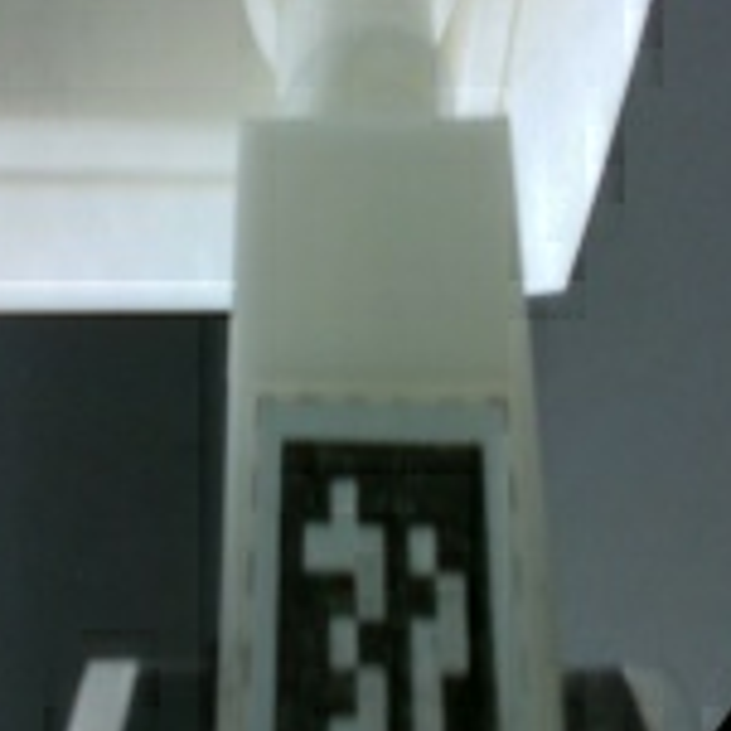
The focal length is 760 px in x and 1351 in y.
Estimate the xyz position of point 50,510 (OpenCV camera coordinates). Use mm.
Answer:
(-101, 26, 242)

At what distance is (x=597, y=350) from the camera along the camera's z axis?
0.718 ft

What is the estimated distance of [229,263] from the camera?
14.5cm

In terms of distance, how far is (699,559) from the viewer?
28.4 centimetres

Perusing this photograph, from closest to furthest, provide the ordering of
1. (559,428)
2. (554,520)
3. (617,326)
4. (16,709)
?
(617,326)
(559,428)
(554,520)
(16,709)

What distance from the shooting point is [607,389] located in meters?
0.228

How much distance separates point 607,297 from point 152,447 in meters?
0.133

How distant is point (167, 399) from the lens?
21.7 cm

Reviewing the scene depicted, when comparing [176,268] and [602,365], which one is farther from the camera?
[602,365]

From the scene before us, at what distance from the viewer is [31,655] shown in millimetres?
291

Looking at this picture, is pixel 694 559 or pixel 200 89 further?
pixel 694 559

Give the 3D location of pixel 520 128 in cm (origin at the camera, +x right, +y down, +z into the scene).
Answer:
(2.7, -2.4, 13.5)

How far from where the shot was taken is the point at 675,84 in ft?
0.568

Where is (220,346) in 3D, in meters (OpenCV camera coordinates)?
(-0.040, -0.003, 0.208)

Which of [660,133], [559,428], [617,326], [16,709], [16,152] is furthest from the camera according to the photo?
[16,709]

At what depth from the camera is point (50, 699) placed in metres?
0.311

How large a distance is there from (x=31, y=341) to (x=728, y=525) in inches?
8.98

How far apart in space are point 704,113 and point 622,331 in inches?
1.82

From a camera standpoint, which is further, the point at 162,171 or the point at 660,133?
the point at 660,133

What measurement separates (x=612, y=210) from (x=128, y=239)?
0.384 ft

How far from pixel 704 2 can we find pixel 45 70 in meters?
0.132

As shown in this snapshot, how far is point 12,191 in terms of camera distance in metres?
0.134
